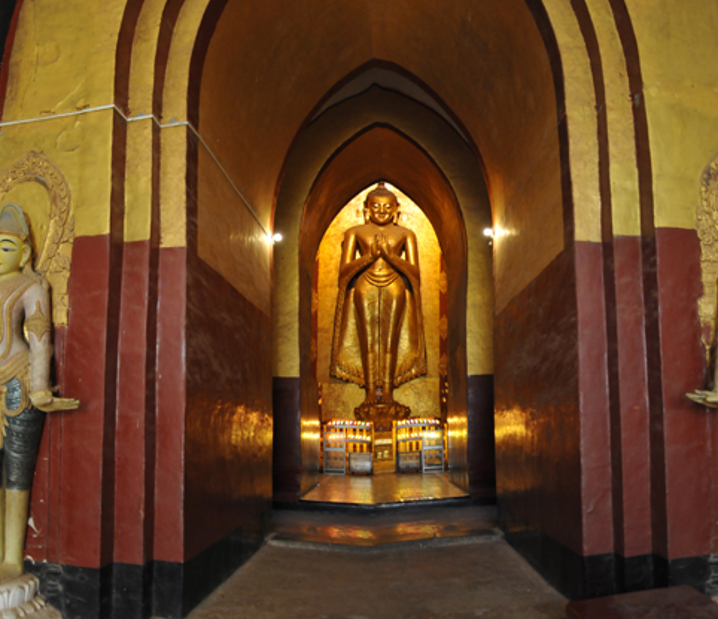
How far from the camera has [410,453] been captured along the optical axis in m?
8.50

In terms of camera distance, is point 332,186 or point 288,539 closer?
point 288,539

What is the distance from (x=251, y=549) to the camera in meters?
4.75

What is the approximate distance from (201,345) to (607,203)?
2.56 meters

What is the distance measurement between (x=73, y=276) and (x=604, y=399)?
302 cm

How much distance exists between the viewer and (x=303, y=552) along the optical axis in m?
4.92

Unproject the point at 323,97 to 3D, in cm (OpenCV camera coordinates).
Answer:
(-35, -212, 621)

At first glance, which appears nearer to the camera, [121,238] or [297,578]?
[121,238]

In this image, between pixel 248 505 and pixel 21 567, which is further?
pixel 248 505

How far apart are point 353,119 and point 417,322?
10.8 ft

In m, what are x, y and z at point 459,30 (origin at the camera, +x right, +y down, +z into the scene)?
(0.81, -2.26, 4.96)

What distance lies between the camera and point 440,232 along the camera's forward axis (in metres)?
9.01

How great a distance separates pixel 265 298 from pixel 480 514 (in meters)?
2.93

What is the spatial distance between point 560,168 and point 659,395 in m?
1.47

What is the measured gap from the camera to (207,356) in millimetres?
3999

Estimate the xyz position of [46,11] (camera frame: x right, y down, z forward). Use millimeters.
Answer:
(-1930, -1853, 3912)

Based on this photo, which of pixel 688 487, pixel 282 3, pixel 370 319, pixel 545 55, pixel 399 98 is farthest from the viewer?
pixel 370 319

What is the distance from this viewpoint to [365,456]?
8.36m

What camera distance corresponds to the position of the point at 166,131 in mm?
3835

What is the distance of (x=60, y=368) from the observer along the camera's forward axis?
345cm

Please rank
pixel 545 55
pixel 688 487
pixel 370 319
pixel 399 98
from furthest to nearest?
pixel 370 319 > pixel 399 98 > pixel 545 55 > pixel 688 487

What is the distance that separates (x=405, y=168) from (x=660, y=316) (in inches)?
230

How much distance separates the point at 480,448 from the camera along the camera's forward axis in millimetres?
6977
